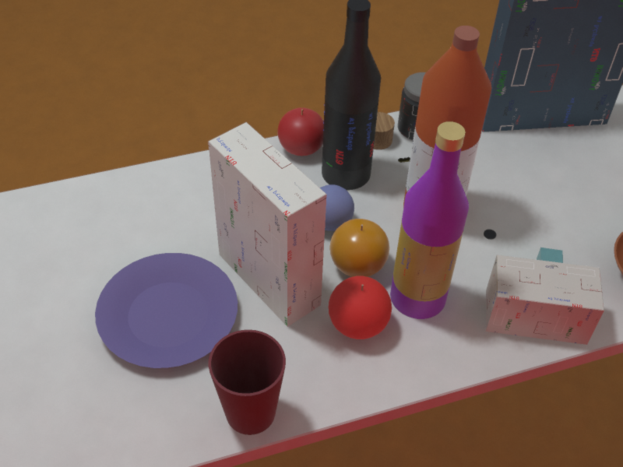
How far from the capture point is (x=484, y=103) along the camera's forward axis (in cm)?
104.7

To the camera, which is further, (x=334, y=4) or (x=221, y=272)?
(x=334, y=4)

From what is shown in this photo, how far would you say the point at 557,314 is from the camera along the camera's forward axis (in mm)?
1043

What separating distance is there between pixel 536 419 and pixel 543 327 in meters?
0.946

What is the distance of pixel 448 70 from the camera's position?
1.021 metres

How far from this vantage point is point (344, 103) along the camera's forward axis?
1129 millimetres

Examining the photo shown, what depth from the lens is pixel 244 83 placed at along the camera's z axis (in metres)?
2.704

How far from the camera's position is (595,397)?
1.972 m

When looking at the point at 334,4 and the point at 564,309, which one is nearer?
the point at 564,309

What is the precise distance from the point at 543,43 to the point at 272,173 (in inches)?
20.01

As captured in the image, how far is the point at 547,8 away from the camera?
1175mm

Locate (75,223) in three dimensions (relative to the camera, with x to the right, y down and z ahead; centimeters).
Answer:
(-34.2, -1.4, 119.9)

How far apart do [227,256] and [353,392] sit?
261mm

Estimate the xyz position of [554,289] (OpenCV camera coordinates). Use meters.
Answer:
(0.306, 0.070, 1.043)

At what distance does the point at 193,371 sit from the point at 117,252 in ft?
0.750

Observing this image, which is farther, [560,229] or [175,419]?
[560,229]

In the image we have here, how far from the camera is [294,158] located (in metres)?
1.297
